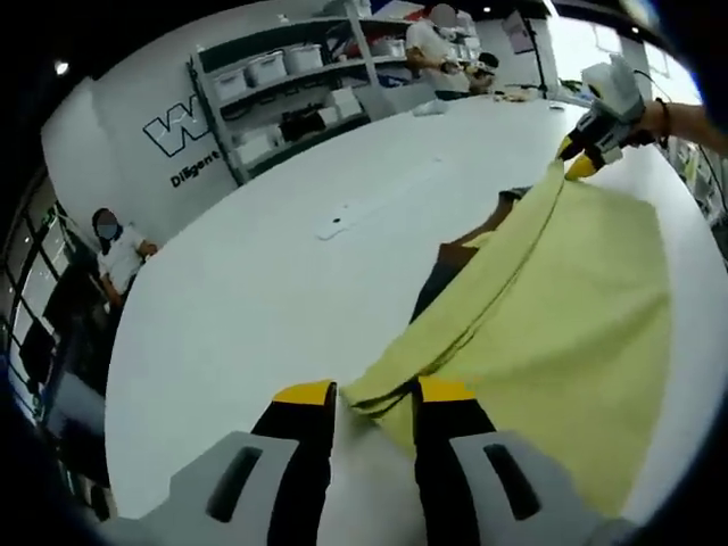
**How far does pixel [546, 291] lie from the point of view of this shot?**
It's 131 millimeters away.

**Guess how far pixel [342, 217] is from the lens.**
Roughly 294 millimeters.

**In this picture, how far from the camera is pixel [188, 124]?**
Its depth is about 1404 millimeters.

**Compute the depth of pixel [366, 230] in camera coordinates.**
I'd say 257 millimeters.

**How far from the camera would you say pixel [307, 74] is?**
Roughly 1431 millimeters.

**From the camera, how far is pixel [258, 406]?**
Roughly 138 millimeters from the viewpoint.

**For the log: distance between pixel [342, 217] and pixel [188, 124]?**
Approximately 2335 millimeters.

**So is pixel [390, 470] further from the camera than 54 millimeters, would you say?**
Yes.

